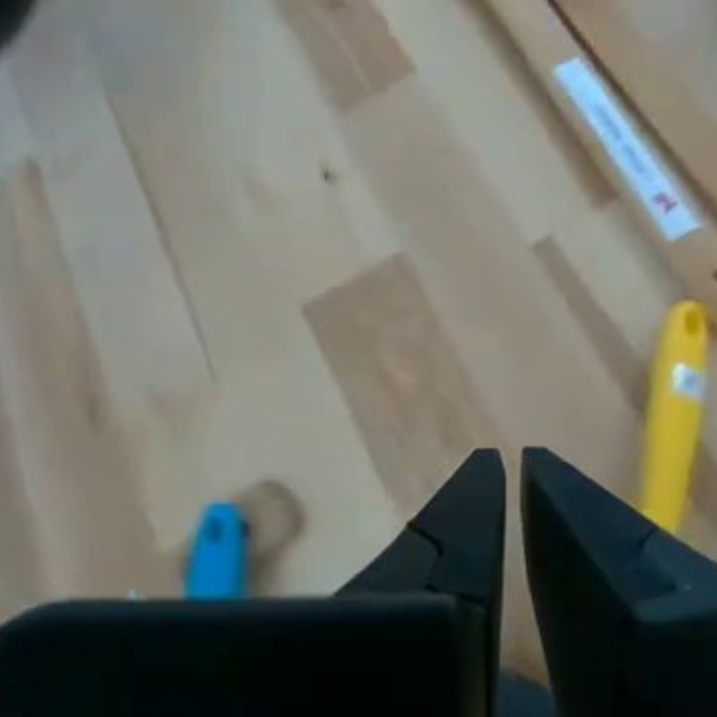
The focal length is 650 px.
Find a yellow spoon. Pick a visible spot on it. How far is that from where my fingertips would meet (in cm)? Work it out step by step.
Where the fingertips would meet: at (516, 477), depth ≈ 11.0 cm
Yellow spoon: at (680, 371), depth ≈ 21.1 cm
Forward = object depth - fingertip depth = 21.1 - 11.0 = 10.1 cm
Right of the fingertips ≈ 6.3 cm
Down from the fingertips ≈ -1.7 cm
Total distance = √(forward² + right² + down²) = √(10.1² + 6.3² + (-1.7)²) = 12.0 cm
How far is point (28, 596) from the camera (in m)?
0.24
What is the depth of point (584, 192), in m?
0.25
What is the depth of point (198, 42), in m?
0.31
